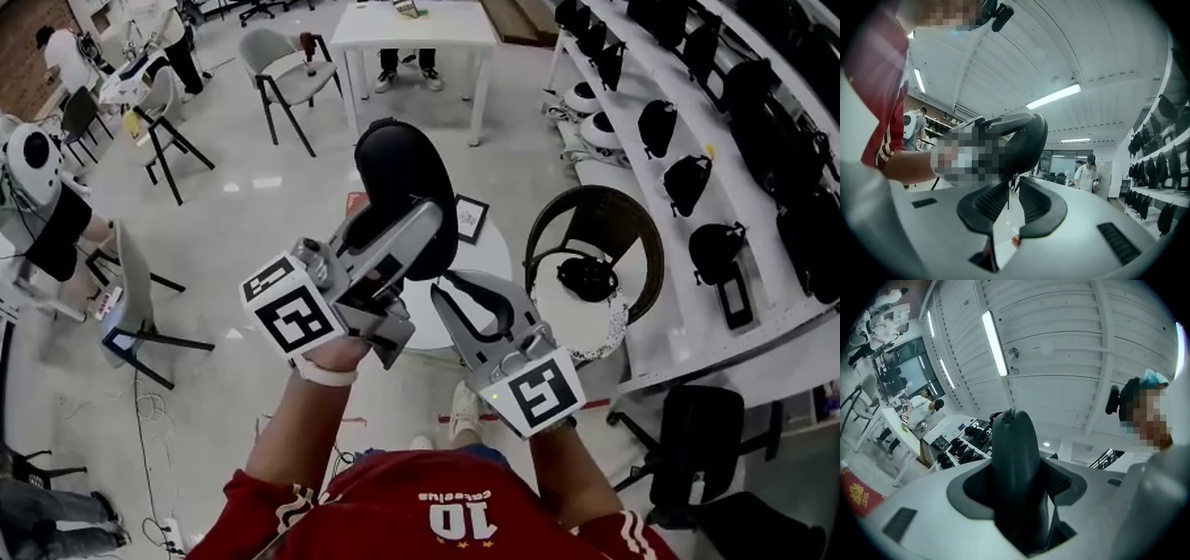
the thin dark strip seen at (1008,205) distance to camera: 1.74 m
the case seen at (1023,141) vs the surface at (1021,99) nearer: the case seen at (1023,141)
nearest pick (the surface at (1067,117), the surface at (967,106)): the surface at (1067,117)
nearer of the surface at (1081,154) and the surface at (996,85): the surface at (996,85)
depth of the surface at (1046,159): 4.75 m
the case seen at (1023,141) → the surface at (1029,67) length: 1.81 m
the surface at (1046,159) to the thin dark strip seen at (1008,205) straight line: 3.70 m
